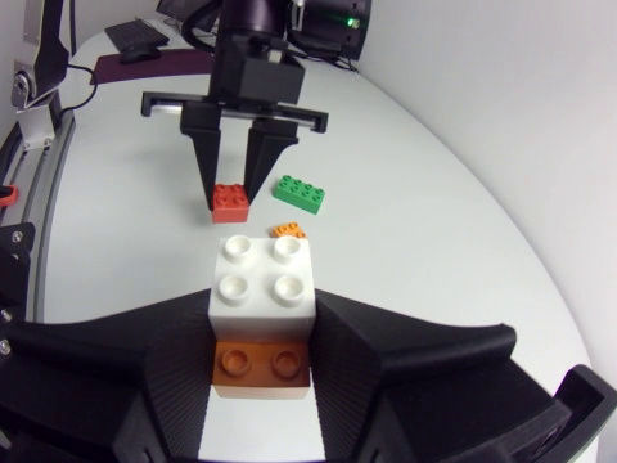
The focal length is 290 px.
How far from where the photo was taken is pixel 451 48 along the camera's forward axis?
0.62 metres

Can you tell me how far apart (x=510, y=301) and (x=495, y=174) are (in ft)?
1.20

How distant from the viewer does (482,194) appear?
0.62 metres

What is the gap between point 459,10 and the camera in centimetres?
54.5

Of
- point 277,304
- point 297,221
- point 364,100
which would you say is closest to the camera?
point 277,304

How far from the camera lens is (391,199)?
1.558 ft

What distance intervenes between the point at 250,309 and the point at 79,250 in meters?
0.29

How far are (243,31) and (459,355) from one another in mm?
227

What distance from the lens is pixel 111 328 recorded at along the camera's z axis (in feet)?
0.15

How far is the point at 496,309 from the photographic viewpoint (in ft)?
1.26

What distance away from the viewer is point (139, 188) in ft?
1.09

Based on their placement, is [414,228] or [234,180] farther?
[414,228]

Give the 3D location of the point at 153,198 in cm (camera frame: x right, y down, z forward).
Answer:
(-19.4, -4.0, 33.1)

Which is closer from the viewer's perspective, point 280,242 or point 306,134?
point 280,242

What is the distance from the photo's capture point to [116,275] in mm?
251

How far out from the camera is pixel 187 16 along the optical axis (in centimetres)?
80.5

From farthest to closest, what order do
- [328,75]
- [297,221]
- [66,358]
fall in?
1. [328,75]
2. [297,221]
3. [66,358]

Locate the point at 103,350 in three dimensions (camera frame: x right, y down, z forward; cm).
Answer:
(-3.0, 1.9, 3.4)

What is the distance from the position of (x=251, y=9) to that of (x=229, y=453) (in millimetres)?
354

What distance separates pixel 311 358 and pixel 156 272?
23.9 cm

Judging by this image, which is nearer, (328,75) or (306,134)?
(306,134)

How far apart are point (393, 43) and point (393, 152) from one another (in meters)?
0.49

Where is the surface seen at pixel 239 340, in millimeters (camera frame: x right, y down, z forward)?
(-22, 36, 90)
